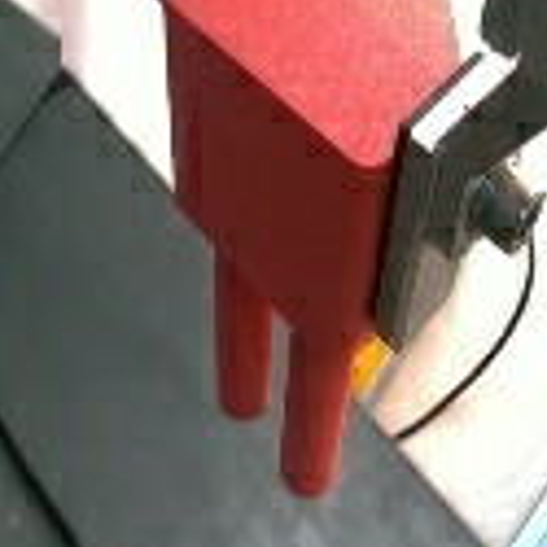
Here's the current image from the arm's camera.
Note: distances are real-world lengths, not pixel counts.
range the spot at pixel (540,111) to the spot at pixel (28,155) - 21.5 in
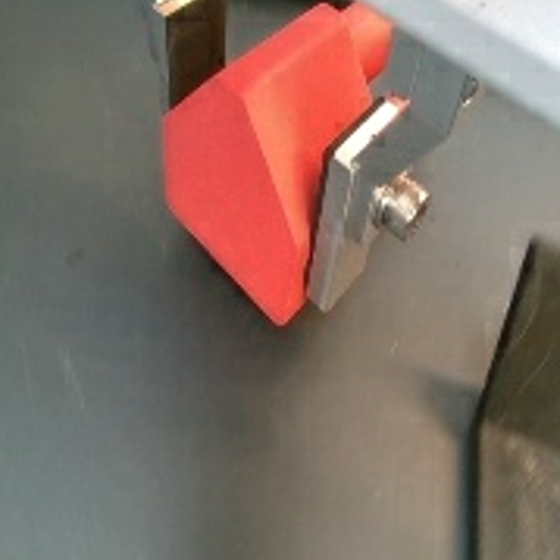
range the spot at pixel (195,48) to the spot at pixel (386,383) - 3.8 in
